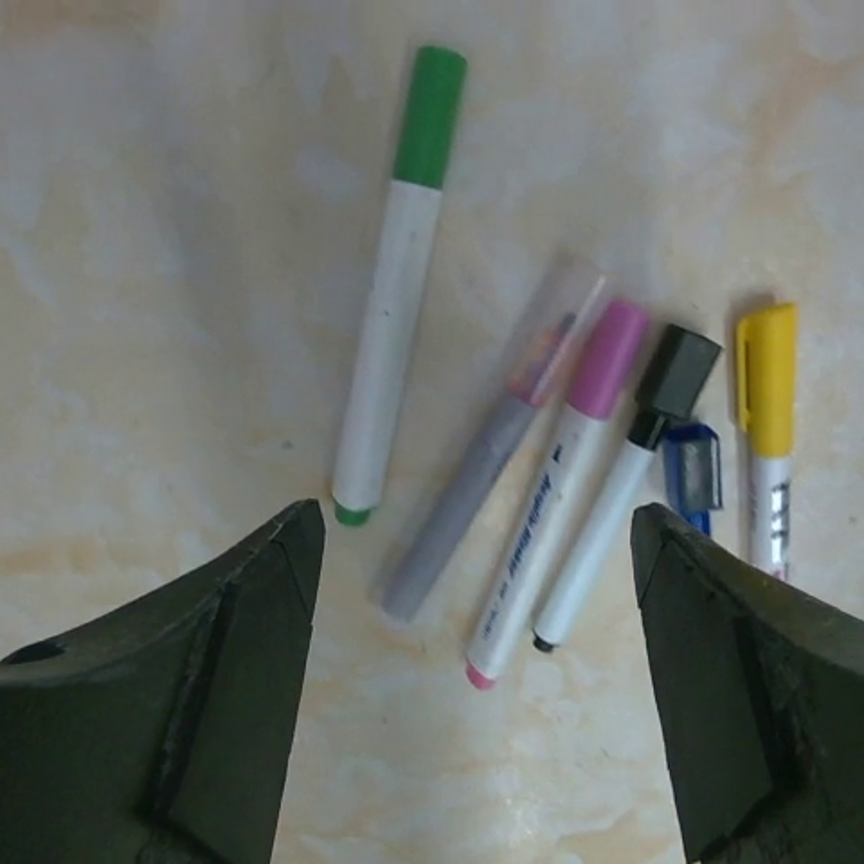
In the gripper's forward direction, the gap from the tips to the green cap at (438, 71) measures 3 inches.
The approach depth from the fingertips to the pink cap at (609, 351) is about 2 inches.
Horizontally, the pink cap at (609, 351) is offset from the gripper to the right.
